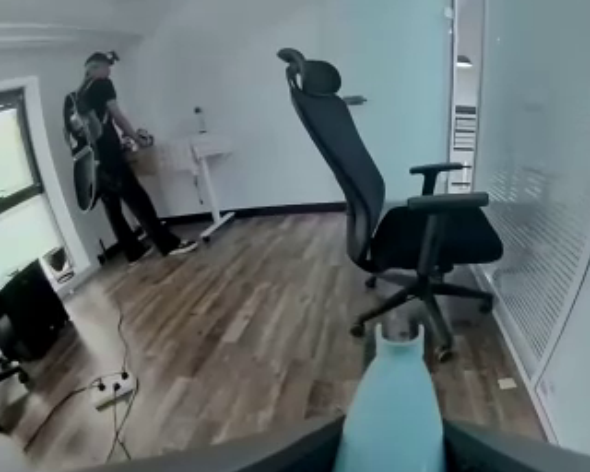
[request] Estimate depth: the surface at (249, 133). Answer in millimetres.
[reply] Its depth is about 2838 millimetres.
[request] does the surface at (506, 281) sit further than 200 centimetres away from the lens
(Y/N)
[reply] N
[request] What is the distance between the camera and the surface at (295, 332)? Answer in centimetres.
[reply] It's about 131.5 centimetres away.
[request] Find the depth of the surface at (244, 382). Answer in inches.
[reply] Somewhere near 43.0 inches.
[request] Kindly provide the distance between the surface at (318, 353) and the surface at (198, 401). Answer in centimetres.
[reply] Roughly 53.8 centimetres.
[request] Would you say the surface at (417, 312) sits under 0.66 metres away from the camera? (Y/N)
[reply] N
